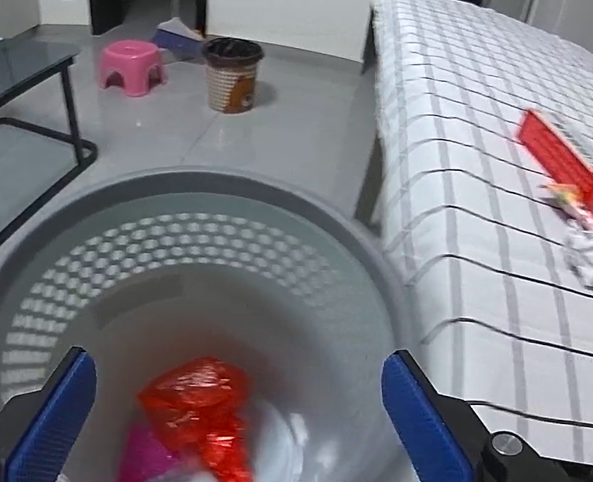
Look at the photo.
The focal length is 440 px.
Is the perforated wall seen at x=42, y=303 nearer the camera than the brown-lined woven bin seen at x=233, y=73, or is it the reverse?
the perforated wall
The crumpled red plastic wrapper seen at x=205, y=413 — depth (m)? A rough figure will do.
0.36 m
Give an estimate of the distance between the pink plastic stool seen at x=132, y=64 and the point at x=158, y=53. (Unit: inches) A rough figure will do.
5 in
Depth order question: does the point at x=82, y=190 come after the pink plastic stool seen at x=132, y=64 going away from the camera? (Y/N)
N
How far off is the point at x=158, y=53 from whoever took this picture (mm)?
1790 mm
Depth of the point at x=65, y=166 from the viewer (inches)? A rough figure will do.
55 in
